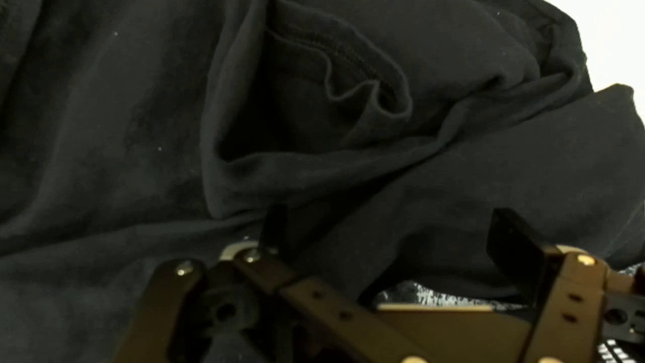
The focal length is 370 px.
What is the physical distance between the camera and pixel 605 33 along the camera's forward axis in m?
0.225

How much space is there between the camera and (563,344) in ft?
0.242

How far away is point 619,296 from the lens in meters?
0.110

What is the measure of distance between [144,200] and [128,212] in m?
0.010

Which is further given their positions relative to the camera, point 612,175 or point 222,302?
point 612,175

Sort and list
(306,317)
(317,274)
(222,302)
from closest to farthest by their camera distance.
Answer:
(306,317)
(222,302)
(317,274)

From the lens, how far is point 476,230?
177 millimetres

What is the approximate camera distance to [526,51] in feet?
0.608

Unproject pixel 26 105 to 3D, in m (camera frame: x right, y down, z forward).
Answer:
(-0.144, -0.037, 0.180)

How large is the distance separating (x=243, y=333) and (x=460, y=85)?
14.4 centimetres

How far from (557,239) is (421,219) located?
0.228 ft

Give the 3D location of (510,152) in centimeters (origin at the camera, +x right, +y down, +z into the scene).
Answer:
(9.0, -1.4, 17.7)

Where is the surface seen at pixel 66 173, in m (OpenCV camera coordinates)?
(-0.124, -0.004, 0.179)

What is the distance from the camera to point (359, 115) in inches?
7.08

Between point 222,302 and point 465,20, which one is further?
point 465,20

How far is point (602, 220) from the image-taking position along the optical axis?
0.182 m

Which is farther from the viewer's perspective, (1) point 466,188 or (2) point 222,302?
(1) point 466,188

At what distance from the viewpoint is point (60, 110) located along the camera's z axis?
7.14 inches

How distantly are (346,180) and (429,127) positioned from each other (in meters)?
0.051

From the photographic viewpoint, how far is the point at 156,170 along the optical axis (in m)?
0.191

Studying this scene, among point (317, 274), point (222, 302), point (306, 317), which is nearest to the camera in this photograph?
point (306, 317)

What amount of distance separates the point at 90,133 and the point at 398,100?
0.484 feet

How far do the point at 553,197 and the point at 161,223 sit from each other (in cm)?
19.6
